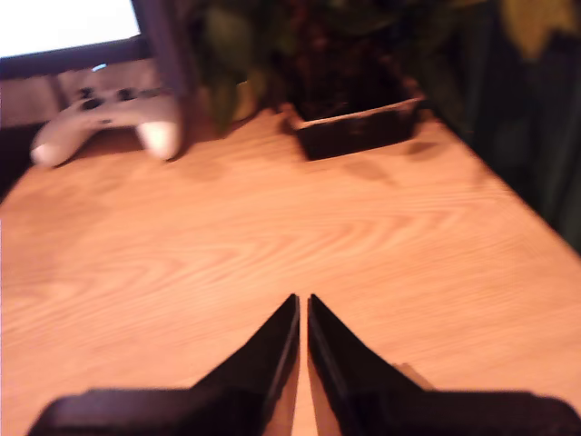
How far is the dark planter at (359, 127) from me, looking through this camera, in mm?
Estimated at 380 mm.
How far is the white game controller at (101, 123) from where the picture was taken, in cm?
Its depth is about 44.0 cm.
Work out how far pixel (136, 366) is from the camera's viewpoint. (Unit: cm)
Pixel (136, 366) sits about 25.0 cm away.
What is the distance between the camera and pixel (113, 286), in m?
The camera is 0.304 m from pixel (113, 286).
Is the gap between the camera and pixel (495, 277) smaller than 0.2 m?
no
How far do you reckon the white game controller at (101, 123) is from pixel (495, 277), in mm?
401 mm or so.
